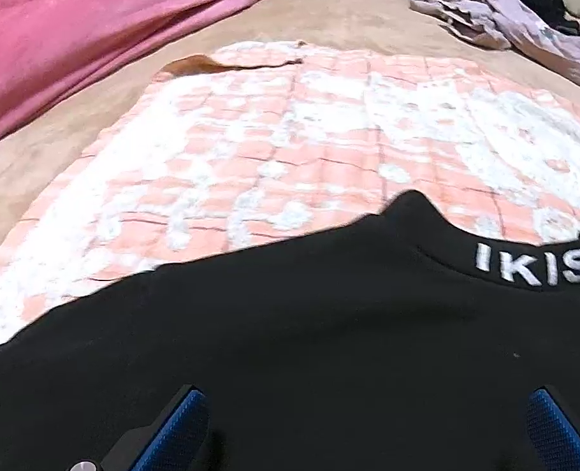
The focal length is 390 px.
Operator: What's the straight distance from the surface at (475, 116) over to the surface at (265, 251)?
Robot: Roughly 28.3 cm in a straight line.
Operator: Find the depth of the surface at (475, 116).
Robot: Roughly 34.1 cm.
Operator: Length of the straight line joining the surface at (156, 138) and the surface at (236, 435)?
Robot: Roughly 23.6 cm in a straight line.
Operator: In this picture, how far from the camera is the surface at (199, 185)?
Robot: About 23.7 cm from the camera.
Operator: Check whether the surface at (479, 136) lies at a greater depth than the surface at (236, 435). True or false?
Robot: true
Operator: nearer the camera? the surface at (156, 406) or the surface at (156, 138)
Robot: The surface at (156, 406) is closer.
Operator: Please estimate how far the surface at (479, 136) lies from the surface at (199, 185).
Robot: About 23.7 cm.
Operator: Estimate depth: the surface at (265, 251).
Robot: It's roughly 17.0 cm from the lens.
